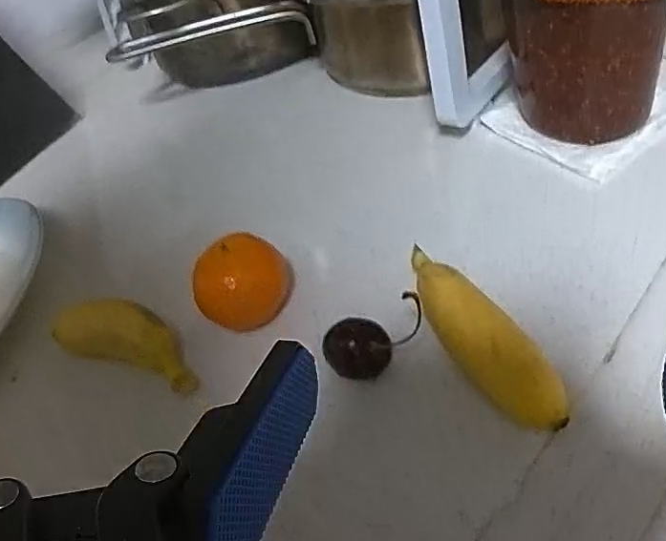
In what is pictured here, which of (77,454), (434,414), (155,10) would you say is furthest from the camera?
(155,10)

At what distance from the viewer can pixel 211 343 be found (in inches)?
11.49

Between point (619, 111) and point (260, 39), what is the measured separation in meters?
0.29

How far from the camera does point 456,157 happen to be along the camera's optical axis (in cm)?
34.6

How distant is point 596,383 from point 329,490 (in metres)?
0.12

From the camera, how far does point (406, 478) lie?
0.22 meters

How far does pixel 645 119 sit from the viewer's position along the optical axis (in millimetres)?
312

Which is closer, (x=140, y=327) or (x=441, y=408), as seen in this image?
(x=441, y=408)

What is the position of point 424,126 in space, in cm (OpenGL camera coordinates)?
(6.0, 9.5, -37.9)

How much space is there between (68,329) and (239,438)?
9.45 inches

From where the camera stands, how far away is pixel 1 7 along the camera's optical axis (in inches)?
19.52

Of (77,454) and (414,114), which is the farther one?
(414,114)

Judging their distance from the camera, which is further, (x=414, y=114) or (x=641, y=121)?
(x=414, y=114)

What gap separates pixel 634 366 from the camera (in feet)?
0.72

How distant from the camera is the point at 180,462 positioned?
0.287ft

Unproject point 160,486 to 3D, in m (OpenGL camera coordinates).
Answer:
(-0.027, -0.032, -0.083)

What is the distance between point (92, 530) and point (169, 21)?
44.8 cm

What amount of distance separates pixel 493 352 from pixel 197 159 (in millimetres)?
279

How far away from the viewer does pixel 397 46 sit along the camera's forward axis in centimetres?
37.7

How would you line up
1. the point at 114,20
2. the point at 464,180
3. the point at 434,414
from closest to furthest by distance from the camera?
the point at 434,414
the point at 464,180
the point at 114,20

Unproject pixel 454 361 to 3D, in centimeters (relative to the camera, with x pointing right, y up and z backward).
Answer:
(4.9, -3.8, -24.1)

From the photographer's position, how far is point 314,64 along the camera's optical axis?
19.07 inches

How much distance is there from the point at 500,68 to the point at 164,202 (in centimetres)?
24.1
